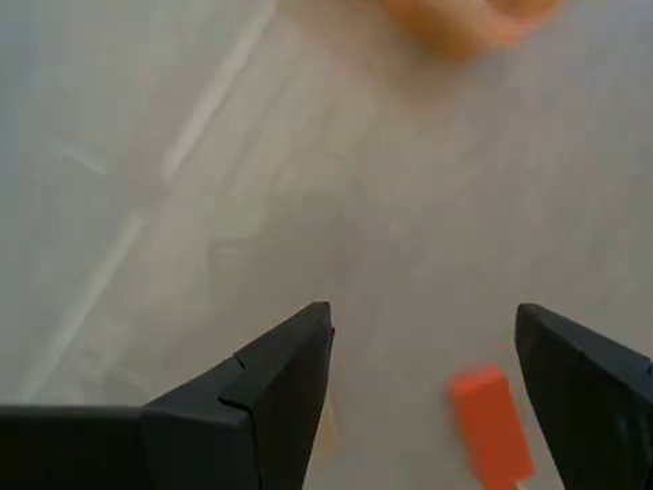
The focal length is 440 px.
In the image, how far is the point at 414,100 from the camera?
8.76 inches

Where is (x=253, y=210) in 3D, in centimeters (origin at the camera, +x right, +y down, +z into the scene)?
(-3.5, -1.7, 22.0)

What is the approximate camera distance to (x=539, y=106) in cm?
22.8

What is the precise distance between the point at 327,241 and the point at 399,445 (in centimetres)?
11.7

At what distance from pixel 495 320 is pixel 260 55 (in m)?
0.18

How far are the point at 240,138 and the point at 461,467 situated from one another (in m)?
0.21

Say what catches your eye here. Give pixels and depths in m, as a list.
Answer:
- red-orange block [490,425]: 0.219 m

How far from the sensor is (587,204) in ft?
0.77

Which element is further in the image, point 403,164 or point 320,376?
point 403,164

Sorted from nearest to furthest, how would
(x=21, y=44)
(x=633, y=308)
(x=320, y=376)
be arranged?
(x=320, y=376)
(x=21, y=44)
(x=633, y=308)

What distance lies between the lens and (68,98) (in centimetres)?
21.0

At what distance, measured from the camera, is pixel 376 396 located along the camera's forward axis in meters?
0.23

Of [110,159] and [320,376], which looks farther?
[110,159]

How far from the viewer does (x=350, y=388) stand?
0.23 metres

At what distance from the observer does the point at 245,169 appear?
218 mm

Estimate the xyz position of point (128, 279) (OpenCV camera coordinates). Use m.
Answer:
(-0.093, 0.016, 0.217)

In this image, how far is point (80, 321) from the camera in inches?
8.54

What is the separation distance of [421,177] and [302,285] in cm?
8.2
